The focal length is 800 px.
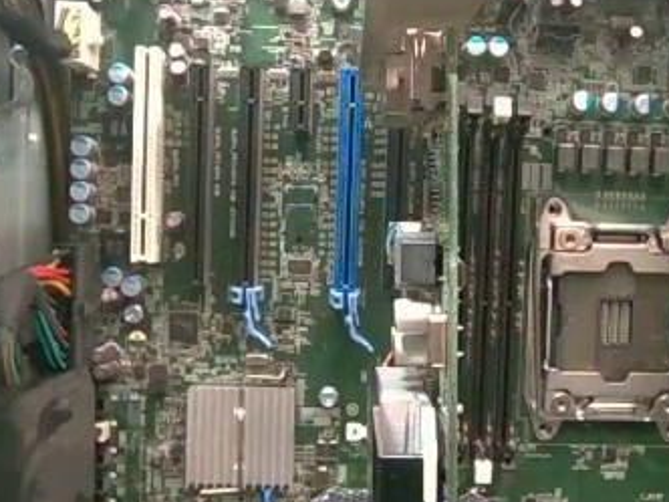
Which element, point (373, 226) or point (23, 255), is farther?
point (373, 226)

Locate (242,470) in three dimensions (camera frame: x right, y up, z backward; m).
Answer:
(-0.038, -0.092, -0.330)

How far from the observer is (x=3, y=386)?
0.262 metres

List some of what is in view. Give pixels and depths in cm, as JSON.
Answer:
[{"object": "socket", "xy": [613, 313], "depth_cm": 33.1}]

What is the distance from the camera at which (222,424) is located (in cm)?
33.0

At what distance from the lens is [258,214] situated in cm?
33.2

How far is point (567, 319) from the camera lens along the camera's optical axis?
1.086 ft

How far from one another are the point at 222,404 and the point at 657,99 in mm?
223

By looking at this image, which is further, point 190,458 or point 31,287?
point 190,458

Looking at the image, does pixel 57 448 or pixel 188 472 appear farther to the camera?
pixel 188 472

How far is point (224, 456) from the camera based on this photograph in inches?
13.00

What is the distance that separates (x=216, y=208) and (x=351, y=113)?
0.223 feet

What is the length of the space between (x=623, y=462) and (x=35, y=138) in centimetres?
27.9

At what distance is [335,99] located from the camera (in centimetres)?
33.1

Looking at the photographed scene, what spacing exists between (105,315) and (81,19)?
118mm

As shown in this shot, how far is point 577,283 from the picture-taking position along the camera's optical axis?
1.085 feet

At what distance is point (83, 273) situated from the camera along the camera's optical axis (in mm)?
316

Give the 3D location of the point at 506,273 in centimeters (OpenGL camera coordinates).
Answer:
(7.2, -0.9, -33.0)
